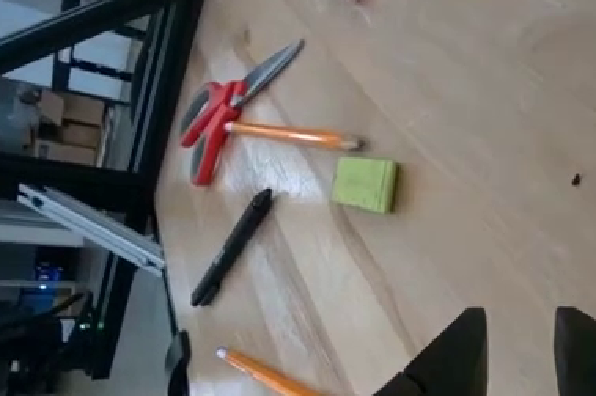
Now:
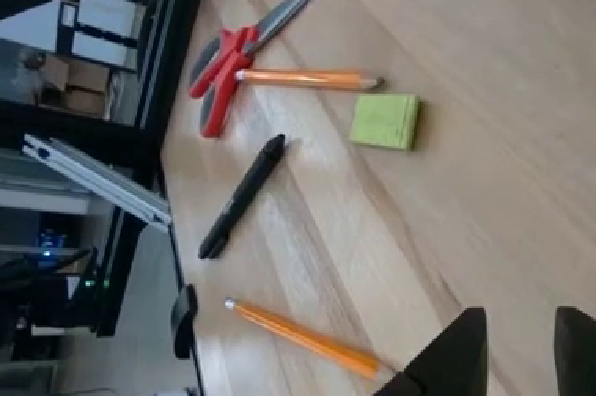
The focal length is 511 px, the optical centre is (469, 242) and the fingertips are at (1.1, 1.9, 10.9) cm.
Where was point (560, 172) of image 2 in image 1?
[527, 243]
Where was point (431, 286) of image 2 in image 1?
[411, 345]
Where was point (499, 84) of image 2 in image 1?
[470, 154]
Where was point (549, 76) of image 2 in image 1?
[515, 150]
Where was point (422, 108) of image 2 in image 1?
[399, 173]
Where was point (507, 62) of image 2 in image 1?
[477, 134]
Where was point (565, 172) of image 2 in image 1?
[531, 243]
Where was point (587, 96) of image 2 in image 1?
[549, 172]
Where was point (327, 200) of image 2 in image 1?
[313, 255]
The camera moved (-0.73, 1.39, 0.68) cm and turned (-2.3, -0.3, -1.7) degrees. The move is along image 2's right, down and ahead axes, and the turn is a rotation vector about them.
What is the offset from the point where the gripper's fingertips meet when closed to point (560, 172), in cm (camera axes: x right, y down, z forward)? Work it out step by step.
Same point in image 1: (527, 243)
Lens distortion: small
With the camera's turn undone = (527, 243) rotated by (2.3, 0.3, 1.7) degrees = (530, 224)
Disparity in y = 224 − 172 = 52 px
Pixels from centre = 224 − 242 = -18 px
Depth = (focal length × move down − pixels from centre × move ahead) / disparity = (511 × 1.39 − (-18) × 0.68) / 52 = (710.29 − (-12.24)) / 52 = 722.53 / 52 = 13.9 cm
Right of the camera = (x − centre x) × depth / focal length = (560 − 469) × 13.9 / 511 = 2.5 cm
Down from the camera = (y − centre y) × depth / focal length = (172 − 242) × 13.9 / 511 = -1.9 cm
From the fingertips = (right, down, depth) − fingertips = (2.5, -1.9, 13.9) − (1.1, 1.9, 10.9) = (1.4, -3.8, 3.0) cm
Is that point where the fingertips would close? no
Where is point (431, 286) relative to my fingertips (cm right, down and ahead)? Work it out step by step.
Same point in image 1: (411, 345)
Lens distortion: small
With the camera's turn undone = (411, 345) rotated by (2.3, 0.3, 1.7) degrees = (411, 322)
Disparity in y = 322 − 286 = 36 px
Pixels from centre = 322 − 242 = 80 px
Depth = (focal length × move down − pixels from centre × move ahead) / disparity = (511 × 1.39 − 80 × 0.68) / 36 = (710.29 − 54.4) / 36 = 655.89 / 36 = 18.2 cm
Right of the camera = (x − centre x) × depth / focal length = (431 − 469) × 18.2 / 511 = -1.4 cm
Down from the camera = (y − centre y) × depth / focal length = (286 − 242) × 18.2 / 511 = 1.6 cm
From the fingertips = (right, down, depth) − fingertips = (-1.4, 1.6, 18.2) − (1.1, 1.9, 10.9) = (-2.5, -0.3, 7.3) cm
Is that point where the fingertips would close? no
